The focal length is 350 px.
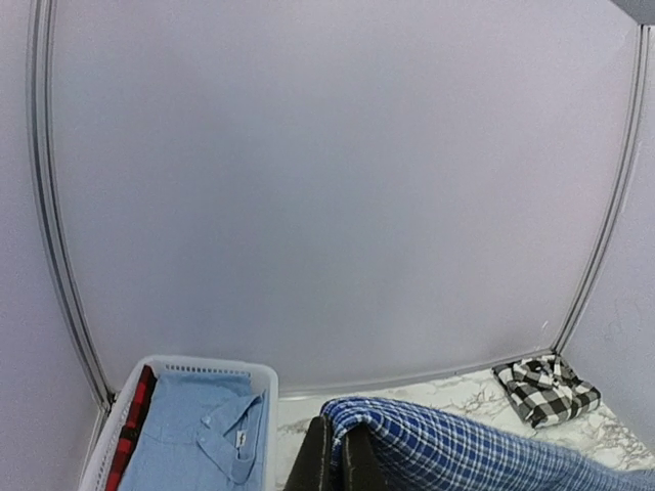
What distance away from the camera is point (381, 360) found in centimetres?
70.3

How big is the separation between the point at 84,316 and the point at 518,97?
888 millimetres

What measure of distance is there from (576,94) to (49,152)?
38.22 inches

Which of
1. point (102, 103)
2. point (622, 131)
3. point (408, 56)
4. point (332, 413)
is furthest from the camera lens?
point (622, 131)

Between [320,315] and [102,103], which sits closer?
[102,103]

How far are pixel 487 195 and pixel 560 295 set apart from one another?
16.83 inches

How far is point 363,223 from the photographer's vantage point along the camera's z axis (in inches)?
22.16

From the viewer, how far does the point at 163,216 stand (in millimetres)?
481

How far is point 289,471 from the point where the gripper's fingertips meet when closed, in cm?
51.6

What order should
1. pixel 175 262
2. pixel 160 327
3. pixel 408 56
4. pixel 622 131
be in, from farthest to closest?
pixel 622 131 → pixel 160 327 → pixel 175 262 → pixel 408 56

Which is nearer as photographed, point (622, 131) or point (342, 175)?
point (342, 175)

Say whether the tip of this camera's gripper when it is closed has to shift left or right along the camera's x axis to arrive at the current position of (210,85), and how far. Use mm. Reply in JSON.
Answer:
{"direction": "left", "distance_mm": 172}

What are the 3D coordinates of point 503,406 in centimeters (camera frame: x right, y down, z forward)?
(37.7, 34.3, 65.5)

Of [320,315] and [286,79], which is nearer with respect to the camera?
[286,79]

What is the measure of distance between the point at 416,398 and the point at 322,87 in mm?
623

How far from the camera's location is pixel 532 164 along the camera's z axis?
591 millimetres

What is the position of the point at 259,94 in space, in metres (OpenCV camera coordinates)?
(-0.104, -0.221, 0.441)

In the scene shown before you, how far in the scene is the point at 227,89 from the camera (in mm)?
428

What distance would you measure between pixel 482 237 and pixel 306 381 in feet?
1.50

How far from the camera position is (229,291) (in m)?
0.56

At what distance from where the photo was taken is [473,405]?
66.2 centimetres

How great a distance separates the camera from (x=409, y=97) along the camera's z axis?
490 millimetres

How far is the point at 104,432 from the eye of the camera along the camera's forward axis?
39.2 cm

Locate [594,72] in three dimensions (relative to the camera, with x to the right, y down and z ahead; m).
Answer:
(0.565, -0.392, 0.531)

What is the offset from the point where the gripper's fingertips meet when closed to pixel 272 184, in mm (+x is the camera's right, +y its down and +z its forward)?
(-92, -154, 409)

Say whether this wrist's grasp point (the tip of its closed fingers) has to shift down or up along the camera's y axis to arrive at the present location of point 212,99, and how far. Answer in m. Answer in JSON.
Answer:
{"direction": "up", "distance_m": 0.266}

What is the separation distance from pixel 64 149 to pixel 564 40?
2.979 ft
